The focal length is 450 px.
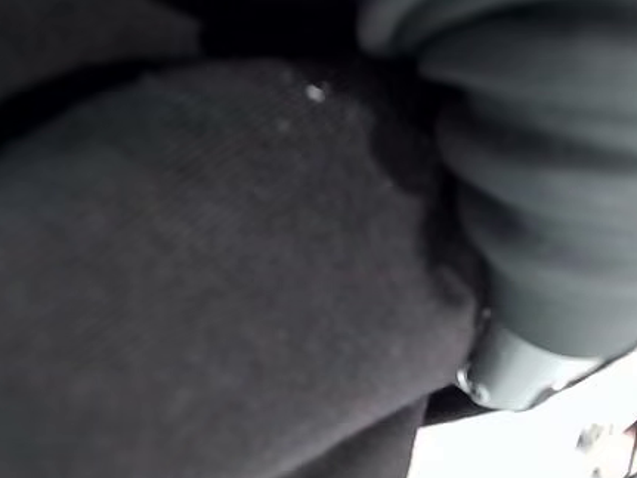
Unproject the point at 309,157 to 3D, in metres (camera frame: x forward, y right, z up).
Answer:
(0.070, -0.001, 0.012)

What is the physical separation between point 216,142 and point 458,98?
37mm

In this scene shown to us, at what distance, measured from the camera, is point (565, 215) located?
0.061 meters

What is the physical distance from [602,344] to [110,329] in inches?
3.08

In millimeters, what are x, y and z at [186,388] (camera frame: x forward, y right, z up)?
(60, -17, -20)

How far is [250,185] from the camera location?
6.6cm

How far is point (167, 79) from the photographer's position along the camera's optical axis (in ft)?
0.214

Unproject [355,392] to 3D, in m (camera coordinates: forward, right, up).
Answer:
(0.068, 0.006, -0.024)

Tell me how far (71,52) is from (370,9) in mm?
43

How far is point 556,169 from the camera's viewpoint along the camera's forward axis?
58 mm

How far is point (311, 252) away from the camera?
0.224ft

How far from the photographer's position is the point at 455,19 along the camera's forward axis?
0.061 meters

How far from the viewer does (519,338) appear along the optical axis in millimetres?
78

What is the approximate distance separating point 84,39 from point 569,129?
0.226 ft

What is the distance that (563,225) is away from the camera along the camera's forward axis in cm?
6.2

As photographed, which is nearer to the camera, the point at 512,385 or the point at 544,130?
the point at 544,130

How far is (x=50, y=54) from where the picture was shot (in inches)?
2.69

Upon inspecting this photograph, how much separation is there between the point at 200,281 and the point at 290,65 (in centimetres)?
3.5

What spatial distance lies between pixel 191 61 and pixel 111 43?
11 mm
